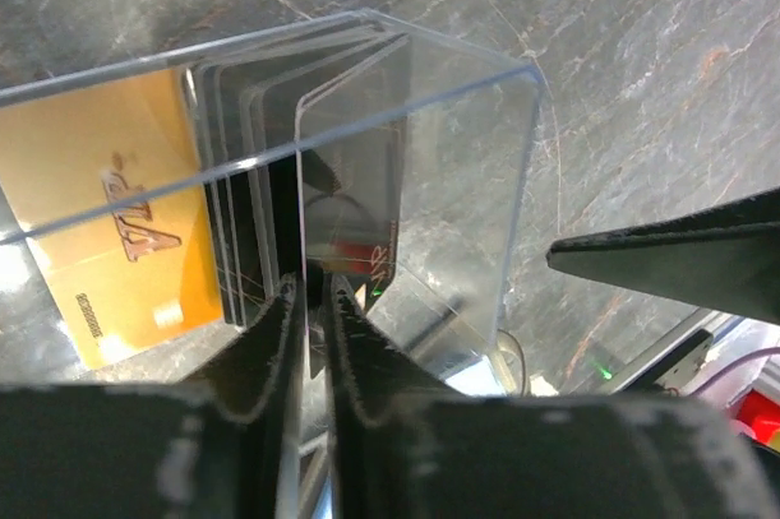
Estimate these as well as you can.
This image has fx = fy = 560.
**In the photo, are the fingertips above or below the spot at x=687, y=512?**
In the photo, the fingertips are above the spot at x=687, y=512.

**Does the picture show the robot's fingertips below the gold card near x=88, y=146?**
Yes.

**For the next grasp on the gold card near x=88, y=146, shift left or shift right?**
Left for the gold card near x=88, y=146.

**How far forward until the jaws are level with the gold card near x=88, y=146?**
2.3 cm in the pointing direction.

